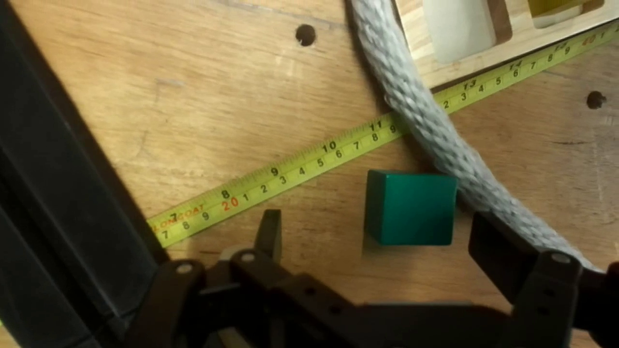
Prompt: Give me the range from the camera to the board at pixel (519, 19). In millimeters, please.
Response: 165 mm

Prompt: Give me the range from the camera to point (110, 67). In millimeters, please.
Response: 152 mm

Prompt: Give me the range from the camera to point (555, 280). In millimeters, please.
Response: 96 mm

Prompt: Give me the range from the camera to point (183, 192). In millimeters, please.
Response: 162 mm

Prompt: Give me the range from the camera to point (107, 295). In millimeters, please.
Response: 147 mm

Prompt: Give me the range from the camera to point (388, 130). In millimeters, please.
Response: 173 mm

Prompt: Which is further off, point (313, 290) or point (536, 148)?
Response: point (536, 148)

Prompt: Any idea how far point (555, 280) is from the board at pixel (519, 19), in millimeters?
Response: 126 mm

